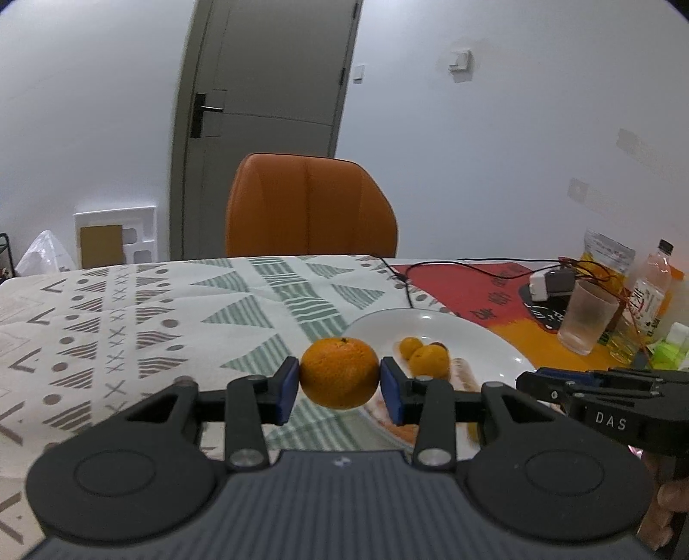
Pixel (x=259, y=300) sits 14.9 inches from the camera.
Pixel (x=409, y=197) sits 48.0 inches from the camera.
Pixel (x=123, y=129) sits 43.6 inches from the camera.
